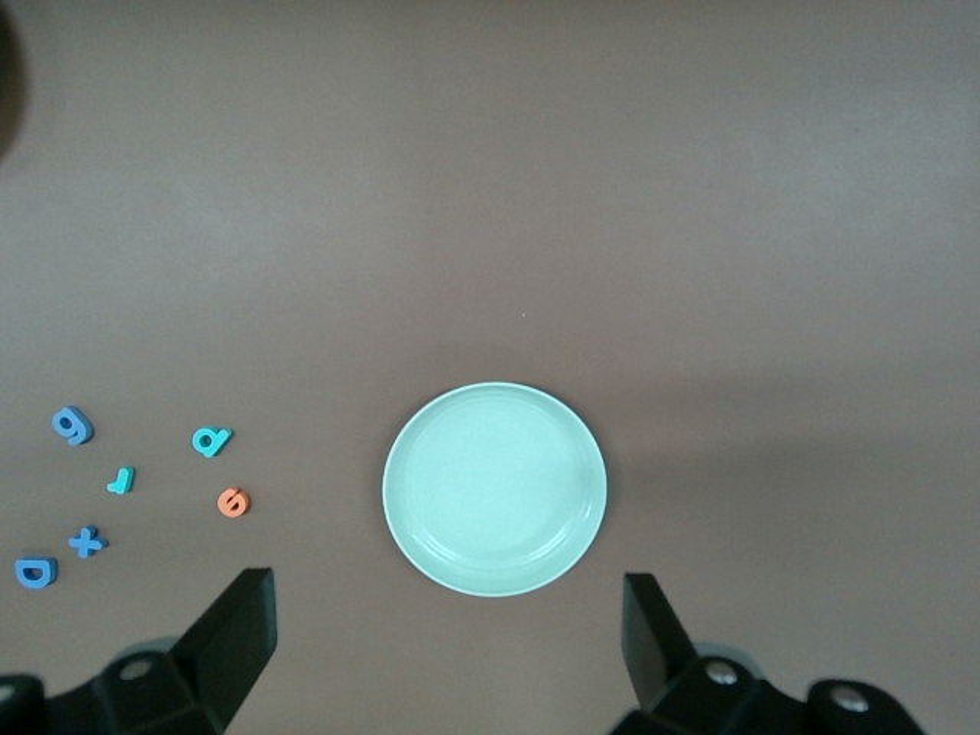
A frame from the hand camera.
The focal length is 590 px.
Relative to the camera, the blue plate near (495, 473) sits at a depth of 54.2 centimeters.
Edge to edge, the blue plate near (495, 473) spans 19.9 centimeters.
